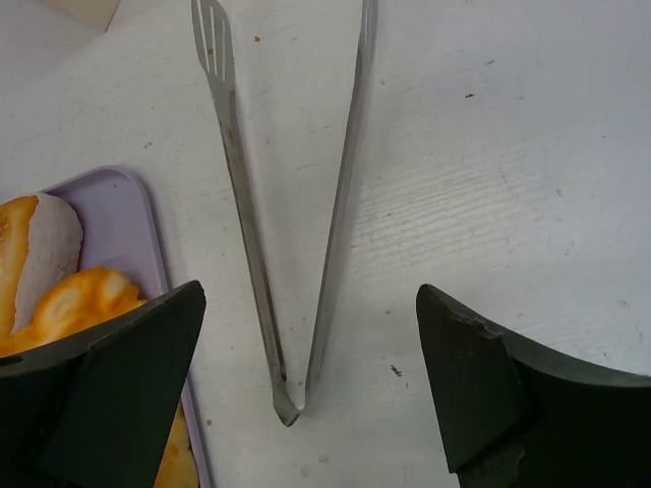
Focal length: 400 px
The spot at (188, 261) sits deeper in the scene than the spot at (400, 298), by 42 millimetres.
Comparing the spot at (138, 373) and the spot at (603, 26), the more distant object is the spot at (603, 26).
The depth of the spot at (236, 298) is 268 millimetres.
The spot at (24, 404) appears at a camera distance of 62 millimetres.
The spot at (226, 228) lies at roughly 271 millimetres from the camera.
